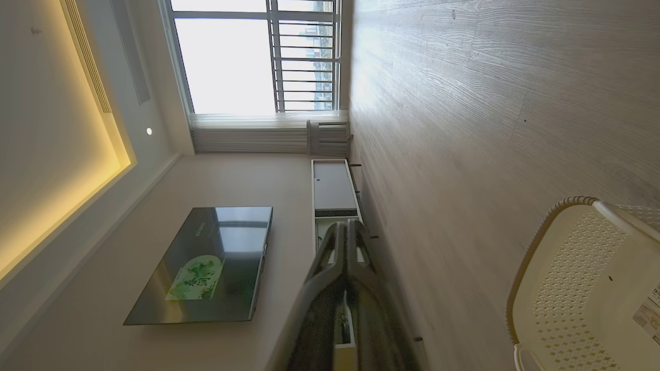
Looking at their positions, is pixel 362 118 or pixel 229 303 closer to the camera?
pixel 229 303

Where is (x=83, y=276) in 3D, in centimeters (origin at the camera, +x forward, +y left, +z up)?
(230.6, 190.0, -70.5)

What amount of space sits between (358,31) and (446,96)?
222.7cm

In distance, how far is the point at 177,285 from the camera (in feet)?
6.73

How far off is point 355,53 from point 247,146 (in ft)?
6.17

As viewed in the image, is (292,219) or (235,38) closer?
(292,219)

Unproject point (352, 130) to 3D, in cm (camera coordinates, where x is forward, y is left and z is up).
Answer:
(343.6, -27.1, 64.5)

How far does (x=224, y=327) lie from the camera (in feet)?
6.16

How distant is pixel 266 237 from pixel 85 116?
2.13m

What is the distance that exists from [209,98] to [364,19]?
268.5cm

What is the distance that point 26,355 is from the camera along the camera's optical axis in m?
1.78

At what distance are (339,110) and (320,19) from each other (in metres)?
1.14

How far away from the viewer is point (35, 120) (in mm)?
2323

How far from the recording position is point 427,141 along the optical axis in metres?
1.24

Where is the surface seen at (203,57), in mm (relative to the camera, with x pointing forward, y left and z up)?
(4043, 1731, 1752)

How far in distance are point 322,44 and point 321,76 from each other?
1.325 feet

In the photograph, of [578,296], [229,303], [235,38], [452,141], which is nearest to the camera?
[578,296]

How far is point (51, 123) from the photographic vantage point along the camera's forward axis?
246.1cm

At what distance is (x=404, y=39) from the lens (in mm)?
1487

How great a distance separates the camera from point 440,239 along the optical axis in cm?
114.7

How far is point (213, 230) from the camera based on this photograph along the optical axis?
2.54 meters

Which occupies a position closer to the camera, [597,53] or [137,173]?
[597,53]

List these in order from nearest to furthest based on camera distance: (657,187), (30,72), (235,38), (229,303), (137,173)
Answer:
(657,187)
(229,303)
(30,72)
(137,173)
(235,38)
